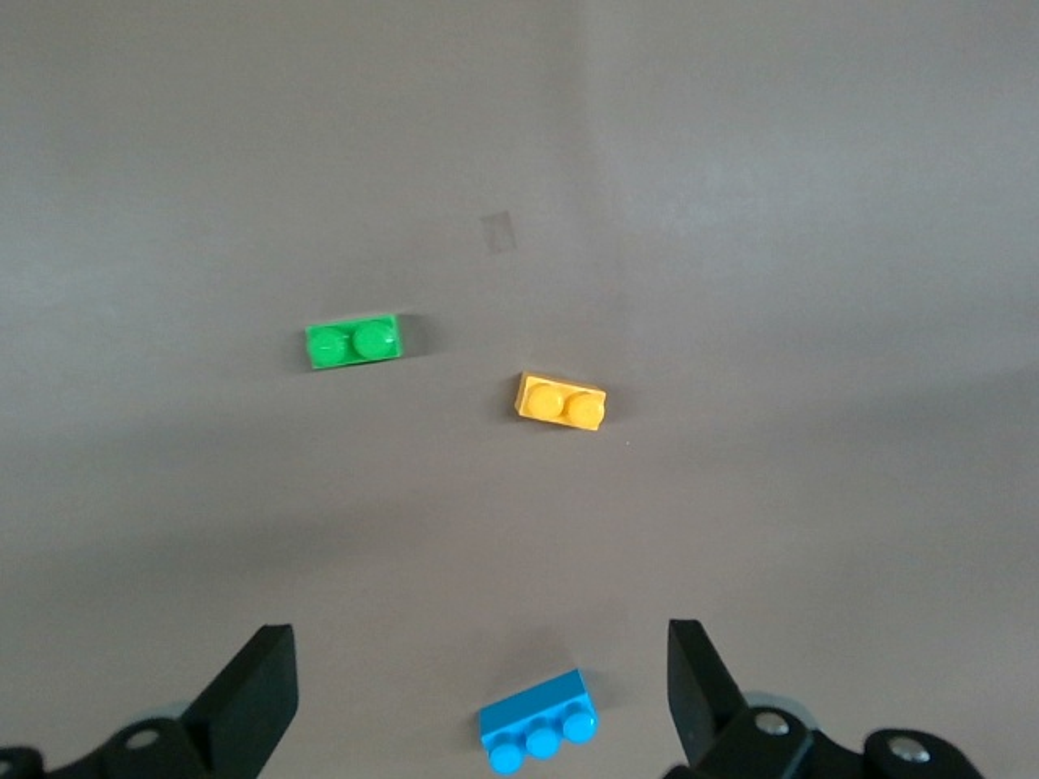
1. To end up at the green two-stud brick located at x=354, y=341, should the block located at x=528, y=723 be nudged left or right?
left
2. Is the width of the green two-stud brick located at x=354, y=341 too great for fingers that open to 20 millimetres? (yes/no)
yes
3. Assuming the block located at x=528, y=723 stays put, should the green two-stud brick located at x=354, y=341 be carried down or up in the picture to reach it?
down
